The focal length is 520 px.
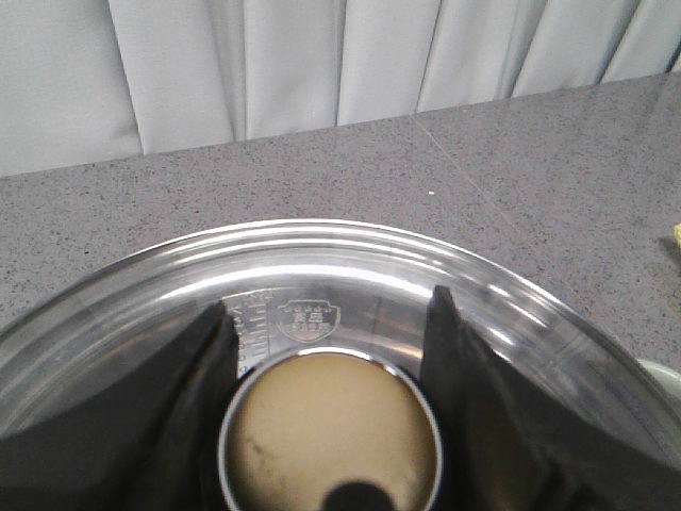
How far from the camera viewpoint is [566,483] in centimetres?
6.5

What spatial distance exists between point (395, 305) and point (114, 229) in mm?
274

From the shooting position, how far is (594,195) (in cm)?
48.2

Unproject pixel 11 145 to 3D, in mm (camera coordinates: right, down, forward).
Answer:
(-262, -69, 418)

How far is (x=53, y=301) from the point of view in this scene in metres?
0.180

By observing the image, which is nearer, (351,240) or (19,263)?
(351,240)

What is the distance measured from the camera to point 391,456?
0.298 feet

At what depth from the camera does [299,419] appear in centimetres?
9.5

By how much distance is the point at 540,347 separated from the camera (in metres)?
0.187

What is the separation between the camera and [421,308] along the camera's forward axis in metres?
0.207

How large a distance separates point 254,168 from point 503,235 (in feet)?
0.734

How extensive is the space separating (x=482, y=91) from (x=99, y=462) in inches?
23.25

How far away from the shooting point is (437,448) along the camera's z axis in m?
0.094

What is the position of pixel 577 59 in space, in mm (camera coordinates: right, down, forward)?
(274, -201, 612)

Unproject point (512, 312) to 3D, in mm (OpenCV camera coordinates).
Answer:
(63, 30, 193)

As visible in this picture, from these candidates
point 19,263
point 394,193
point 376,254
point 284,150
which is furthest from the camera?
point 284,150

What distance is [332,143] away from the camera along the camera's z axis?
511 millimetres

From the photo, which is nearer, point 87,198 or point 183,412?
point 183,412

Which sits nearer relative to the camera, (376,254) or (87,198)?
(376,254)

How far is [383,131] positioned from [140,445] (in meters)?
0.489

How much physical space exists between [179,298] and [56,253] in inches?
9.04

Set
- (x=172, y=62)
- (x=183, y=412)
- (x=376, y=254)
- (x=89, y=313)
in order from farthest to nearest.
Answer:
(x=172, y=62)
(x=376, y=254)
(x=89, y=313)
(x=183, y=412)
